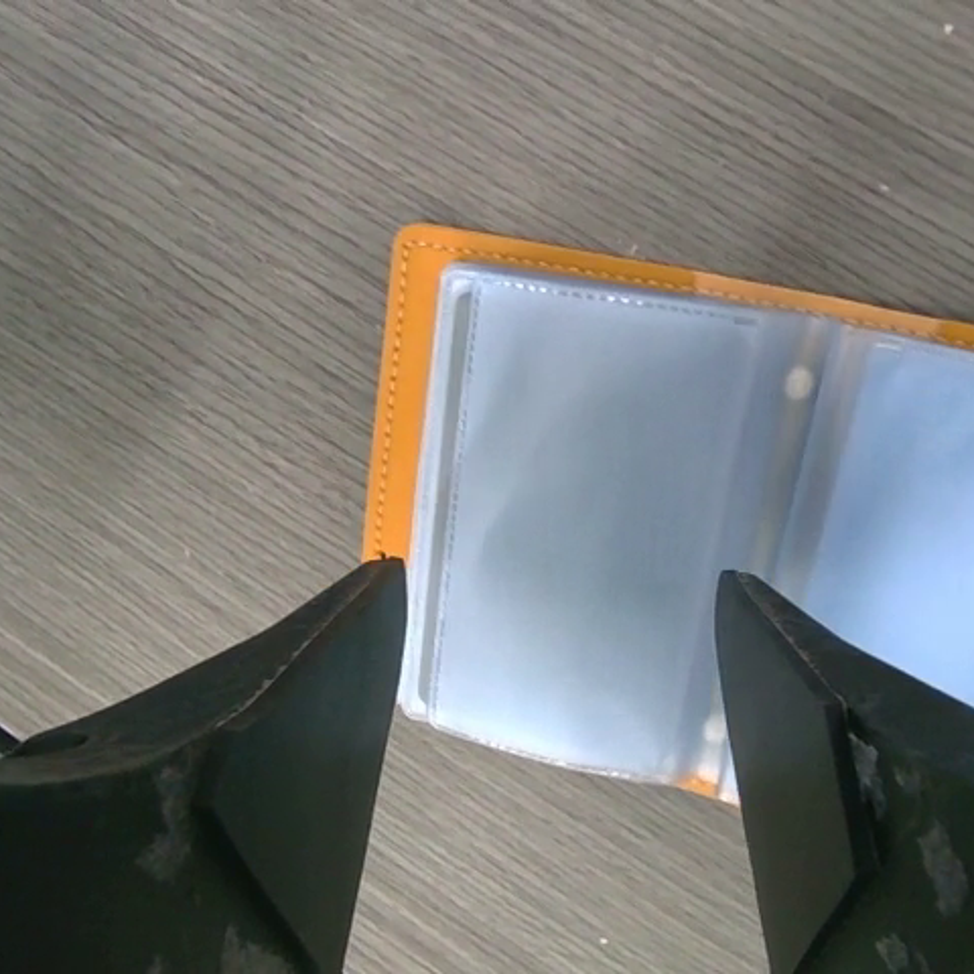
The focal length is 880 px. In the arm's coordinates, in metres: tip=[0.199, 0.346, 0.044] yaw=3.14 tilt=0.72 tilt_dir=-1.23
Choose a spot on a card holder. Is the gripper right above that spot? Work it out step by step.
Card holder: pixel (841, 488)
Where the gripper would land: (581, 558)
Offset right in the picture ≈ 0.047 m
Offset up in the picture ≈ 0.016 m
Picture right, in the arm's axes = (cos(yaw), sin(yaw)) = (cos(3.14), sin(3.14)) = (-1.000, 0.002)
Picture up, in the arm's axes = (-sin(yaw), cos(yaw)) = (-0.002, -1.000)
Move = offset right × picture right + offset up × picture up = 0.047 × (-1.000, 0.002) + 0.016 × (-0.002, -1.000) = (-0.047, -0.016) m
Target = tip + move = (0.199, 0.346) + (-0.047, -0.016) = (0.152, 0.330) m
Length of the move = √((-0.047)² + (-0.016)²) = 0.050 m
Lined up (within 0.02 m)? 0.050 ≥ 0.02, so no
